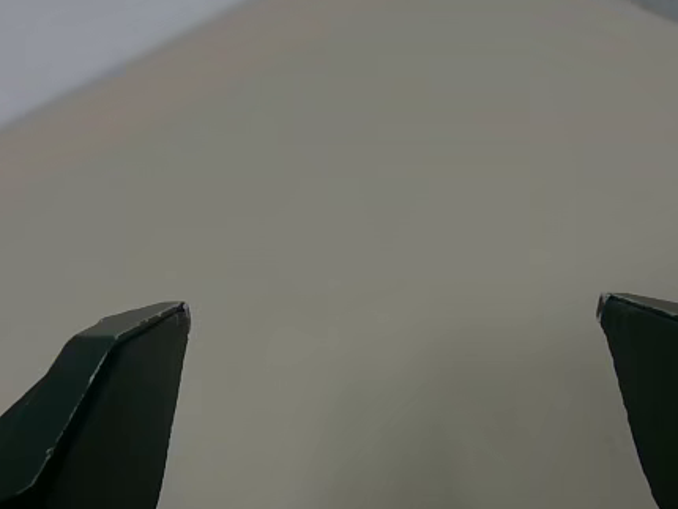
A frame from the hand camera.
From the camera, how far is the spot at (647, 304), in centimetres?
It's roughly 9.2 centimetres from the lens.
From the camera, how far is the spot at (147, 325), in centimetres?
It's roughly 8.6 centimetres from the lens.
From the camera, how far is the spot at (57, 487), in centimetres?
It's roughly 6.0 centimetres from the lens.
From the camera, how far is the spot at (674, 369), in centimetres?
It's roughly 8.4 centimetres from the lens.
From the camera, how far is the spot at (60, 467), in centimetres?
It's roughly 6.0 centimetres from the lens.
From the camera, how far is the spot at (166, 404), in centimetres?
It's roughly 9.1 centimetres from the lens.
